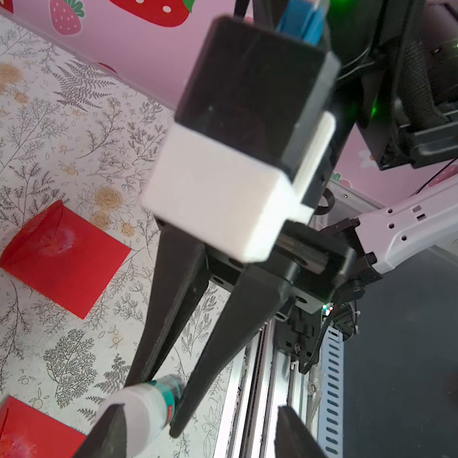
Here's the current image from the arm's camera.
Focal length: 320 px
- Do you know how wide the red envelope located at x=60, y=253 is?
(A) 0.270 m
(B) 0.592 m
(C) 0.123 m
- C
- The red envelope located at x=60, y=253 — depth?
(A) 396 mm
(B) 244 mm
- A
